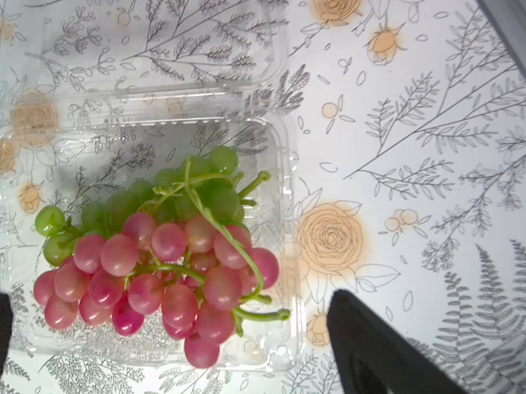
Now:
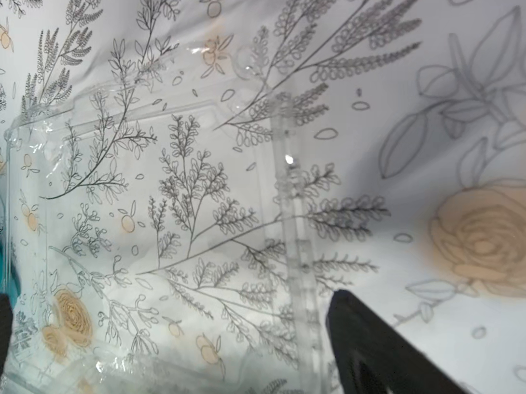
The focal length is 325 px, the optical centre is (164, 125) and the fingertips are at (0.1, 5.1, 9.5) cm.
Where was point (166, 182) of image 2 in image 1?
out of view
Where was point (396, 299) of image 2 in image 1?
[295, 38]
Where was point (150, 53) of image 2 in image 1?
out of view
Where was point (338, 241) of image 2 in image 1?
[272, 10]
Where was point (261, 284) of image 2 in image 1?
[223, 45]
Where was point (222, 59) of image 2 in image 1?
out of view
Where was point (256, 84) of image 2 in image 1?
out of view
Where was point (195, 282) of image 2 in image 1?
[175, 55]
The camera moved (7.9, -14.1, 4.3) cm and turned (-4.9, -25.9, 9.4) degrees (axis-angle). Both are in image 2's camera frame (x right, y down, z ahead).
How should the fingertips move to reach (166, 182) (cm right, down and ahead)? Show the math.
In image 1: out of view, so can't triangulate
Depth by eye ≈ 15.2 cm
Right of the camera ≈ 0.1 cm
Down from the camera ≈ 2.5 cm
Offset = (right, down, depth) - fingertips = (0.1, 2.5, 15.2) - (0.1, 5.1, 9.5) = (0.0, -2.6, 5.7) cm
Would closing now pinch that exact spot? no
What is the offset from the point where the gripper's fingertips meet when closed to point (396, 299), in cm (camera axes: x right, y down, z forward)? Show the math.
In image 1: (295, 38)
Lens distortion: small
With the camera's turn undone = (295, 38) rotated by (4.9, 25.9, -9.4) degrees = (503, -76)
Shift in y = -76 - 299 = -375 px
Pixels from centre = -76 - 125 = -201 px
Depth = (focal length · move down - pixels from centre · move ahead) / shift = (325 · (-14.1) - (-201) · 4.3) / (-375) = (-4582.5 - (-864.3)) / (-375) = -3718.2 / (-375) = 9.9 cm
Right of the camera ≈ 7.1 cm
Down from the camera ≈ 5.0 cm
Offset = (right, down, depth) - fingertips = (7.1, 5.0, 9.9) - (0.1, 5.1, 9.5) = (7.0, -0.1, 0.4) cm
Would closing now pinch that exact spot? no
